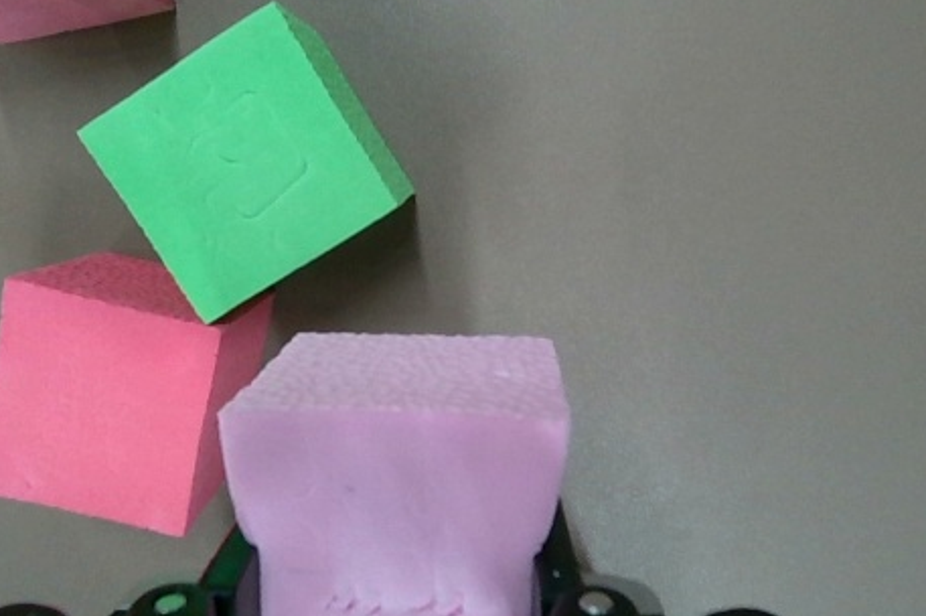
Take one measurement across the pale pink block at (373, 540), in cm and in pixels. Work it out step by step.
Real size: about 5.0 cm
Endpoints: (252, 540), (542, 540)
Apparent size = 542 - 252 = 290 px
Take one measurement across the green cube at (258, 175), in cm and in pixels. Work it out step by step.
Real size: about 5.9 cm
Endpoints: (183, 62), (313, 257)
Apparent size = sqrt((313 - 183)^2 + (257 - 62)^2) = 234 px
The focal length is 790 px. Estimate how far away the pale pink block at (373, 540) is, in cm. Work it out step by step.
Depth = focal length * real size / apparent size = 790 * 5.0 / 290 = 13.6 cm
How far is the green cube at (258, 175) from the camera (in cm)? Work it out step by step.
Depth = focal length * real size / apparent size = 790 * 5.9 / 234 = 19.9 cm
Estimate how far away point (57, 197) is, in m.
0.262
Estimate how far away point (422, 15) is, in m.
0.253
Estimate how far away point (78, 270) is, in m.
0.232
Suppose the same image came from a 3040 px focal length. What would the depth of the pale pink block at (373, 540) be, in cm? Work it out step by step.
Depth = focal length * real size / apparent size = 3040 * 5.0 / 290 = 52.4 cm
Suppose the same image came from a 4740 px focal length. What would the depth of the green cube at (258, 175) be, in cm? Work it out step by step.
Depth = focal length * real size / apparent size = 4740 * 5.9 / 234 = 119.5 cm
